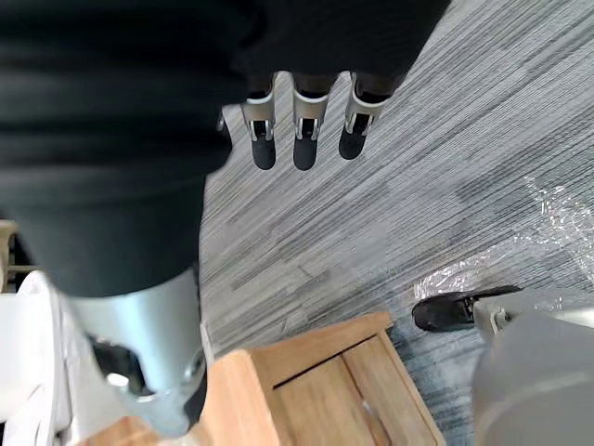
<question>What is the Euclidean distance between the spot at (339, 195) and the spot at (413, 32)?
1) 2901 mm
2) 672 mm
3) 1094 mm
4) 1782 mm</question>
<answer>2)</answer>
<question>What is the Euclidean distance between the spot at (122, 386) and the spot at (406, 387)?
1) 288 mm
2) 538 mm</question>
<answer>2)</answer>
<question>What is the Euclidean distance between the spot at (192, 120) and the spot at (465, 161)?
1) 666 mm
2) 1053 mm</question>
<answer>1)</answer>
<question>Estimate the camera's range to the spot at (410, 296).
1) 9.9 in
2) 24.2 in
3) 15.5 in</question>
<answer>2)</answer>
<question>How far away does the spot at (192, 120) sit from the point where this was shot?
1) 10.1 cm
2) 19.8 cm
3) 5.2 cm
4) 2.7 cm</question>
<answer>3)</answer>
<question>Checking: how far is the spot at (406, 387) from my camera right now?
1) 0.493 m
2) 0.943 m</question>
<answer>1)</answer>
